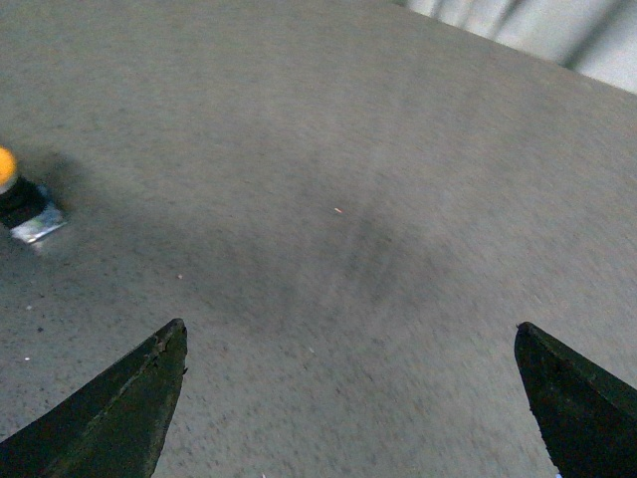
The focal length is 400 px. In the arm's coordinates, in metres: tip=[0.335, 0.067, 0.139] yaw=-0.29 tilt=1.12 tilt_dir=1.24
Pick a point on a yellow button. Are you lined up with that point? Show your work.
Yellow button: pixel (7, 161)
Where the gripper would land, going straight down: (303, 439)
Error right in the picture ≈ -0.201 m
Error up in the picture ≈ 0.146 m
Picture right, in the arm's axes = (cos(yaw), sin(yaw)) = (cos(-0.29), sin(-0.29)) = (0.958, -0.286)
Picture up, in the arm's axes = (-sin(yaw), cos(yaw)) = (0.286, 0.958)
Move = error right × picture right + error up × picture up = -0.201 × (0.958, -0.286) + 0.146 × (0.286, 0.958) = (-0.151, 0.197) m
Goal = tip + move = (0.335, 0.067) + (-0.151, 0.197) = (0.184, 0.264) m
Length of the move = √((-0.151)² + 0.197²) = 0.248 m
Lined up (within 0.02 m)? 0.248 ≥ 0.02, so no
